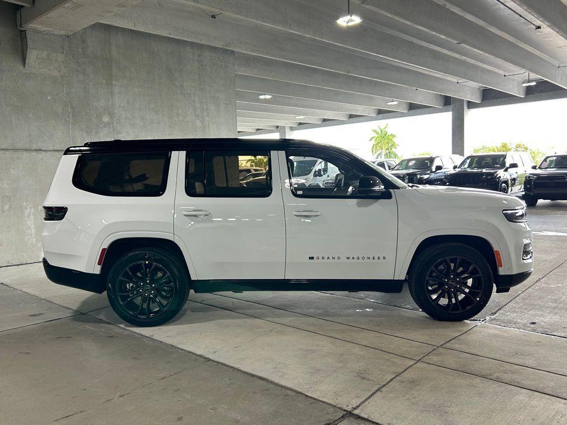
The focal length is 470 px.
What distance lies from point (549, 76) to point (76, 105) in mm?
17943

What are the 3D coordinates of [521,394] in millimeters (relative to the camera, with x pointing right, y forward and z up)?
(1719, 3377, -1315)

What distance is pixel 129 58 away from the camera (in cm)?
984

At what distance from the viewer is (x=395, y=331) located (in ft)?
15.7

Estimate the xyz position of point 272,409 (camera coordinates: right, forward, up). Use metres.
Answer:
(-0.08, 3.28, -1.38)

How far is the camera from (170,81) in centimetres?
1052

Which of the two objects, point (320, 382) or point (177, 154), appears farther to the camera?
point (177, 154)

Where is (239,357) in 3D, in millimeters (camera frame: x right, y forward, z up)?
(-396, 4215, -1303)

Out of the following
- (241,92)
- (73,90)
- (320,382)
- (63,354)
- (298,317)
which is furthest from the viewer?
(241,92)

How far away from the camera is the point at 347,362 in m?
4.01

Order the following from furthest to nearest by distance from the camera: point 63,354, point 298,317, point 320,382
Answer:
point 298,317 → point 63,354 → point 320,382

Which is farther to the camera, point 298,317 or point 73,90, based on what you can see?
point 73,90

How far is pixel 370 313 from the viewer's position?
17.9 ft

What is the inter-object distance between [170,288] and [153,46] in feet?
23.1

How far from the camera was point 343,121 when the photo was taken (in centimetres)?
3412

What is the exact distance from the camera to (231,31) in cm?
1145

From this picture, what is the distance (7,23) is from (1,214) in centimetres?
338

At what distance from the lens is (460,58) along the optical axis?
16797 millimetres

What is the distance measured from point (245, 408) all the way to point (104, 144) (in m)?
3.23

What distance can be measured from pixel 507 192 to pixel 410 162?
16.5 feet

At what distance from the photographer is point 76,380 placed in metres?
3.83

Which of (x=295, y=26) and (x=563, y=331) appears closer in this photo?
(x=563, y=331)

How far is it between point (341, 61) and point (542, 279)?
10840 mm
